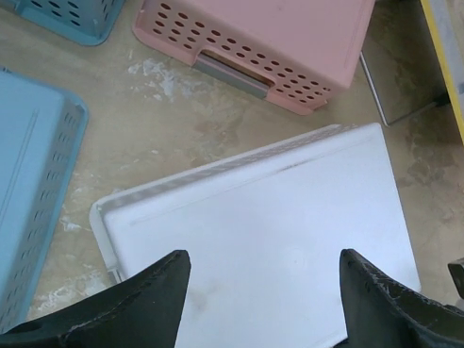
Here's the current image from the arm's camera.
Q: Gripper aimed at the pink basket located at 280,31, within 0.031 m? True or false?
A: true
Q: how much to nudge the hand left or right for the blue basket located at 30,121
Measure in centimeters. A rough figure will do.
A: Best guess: 16 cm left.
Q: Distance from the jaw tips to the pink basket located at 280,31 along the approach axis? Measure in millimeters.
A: Close to 234 mm.
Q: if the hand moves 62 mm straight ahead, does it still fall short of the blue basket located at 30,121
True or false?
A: true
